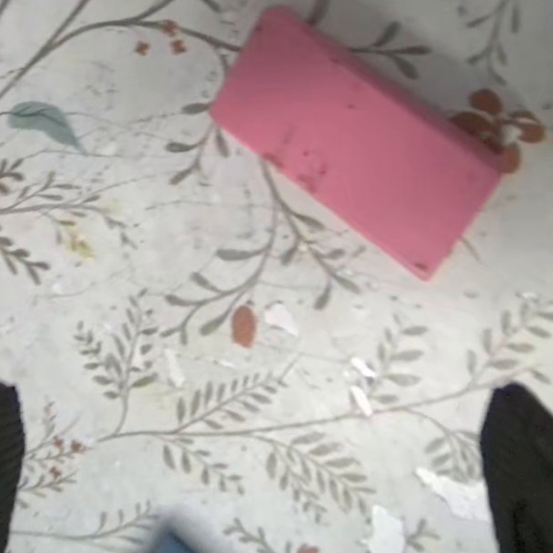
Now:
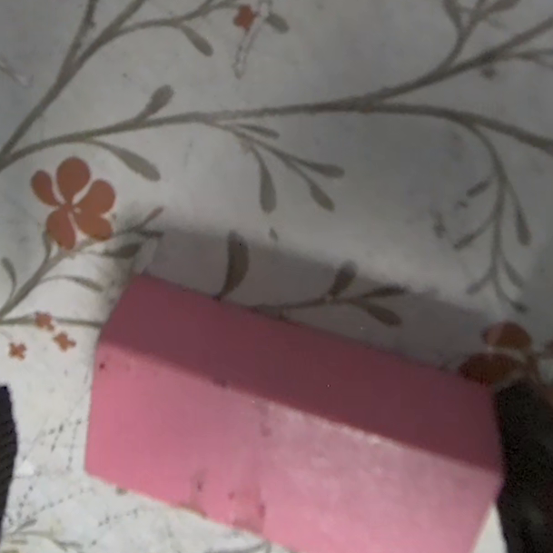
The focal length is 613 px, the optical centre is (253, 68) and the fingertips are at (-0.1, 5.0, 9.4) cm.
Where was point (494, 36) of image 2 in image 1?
out of view
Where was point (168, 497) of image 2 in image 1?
[259, 146]
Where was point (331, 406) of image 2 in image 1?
[397, 99]
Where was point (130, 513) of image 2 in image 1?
[173, 203]
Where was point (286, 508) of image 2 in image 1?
[343, 171]
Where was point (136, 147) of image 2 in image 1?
out of view
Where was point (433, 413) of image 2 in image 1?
[451, 130]
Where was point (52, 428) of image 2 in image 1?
[142, 117]
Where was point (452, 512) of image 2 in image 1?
[459, 197]
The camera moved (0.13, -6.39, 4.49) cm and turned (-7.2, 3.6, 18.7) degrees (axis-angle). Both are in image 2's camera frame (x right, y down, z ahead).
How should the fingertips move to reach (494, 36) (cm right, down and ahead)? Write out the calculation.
Match in image 1: out of view, so can't triangulate
Estimated depth ≈ 8.0 cm
Right of the camera = (x − centre x) × depth ÷ focal length = (494 − 253) × 8.0 ÷ 613 = 3.1 cm
Down from the camera = (y − centre y) × depth ÷ focal length = (36 − 68) × 8.0 ÷ 613 = -0.4 cm
From the fingertips = (right, down, depth) − fingertips = (3.1, -0.4, 8.0) − (-0.1, 5.0, 9.4) = (3.2, -5.4, -1.4) cm
Between the fingers? no
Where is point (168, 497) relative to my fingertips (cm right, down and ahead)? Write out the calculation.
Match in image 1: (259, 146)
Lens distortion: small
With the camera's turn undone = (259, 146) rotated by (7.2, -3.6, -18.7) degrees = (233, 70)
Shift in y = 70 − 497 = -427 px
Pixels from centre = 70 − 68 = 2 px
Depth = (focal length × move down − pixels from centre × move ahead) ÷ shift = (613 × (-6.39) − 2 × 4.49) ÷ (-427) = (-3917.07 − 8.98) ÷ (-427) = -3926.05 ÷ (-427) = 9.2 cm
Right of the camera ≈ -1.3 cm
Down from the camera ≈ 6.0 cm
From the fingertips = (right, down, depth) − fingertips = (-1.3, 6.0, 9.2) − (-0.1, 5.0, 9.4) = (-1.2, 1.0, -0.2) cm
Between the fingers? yes
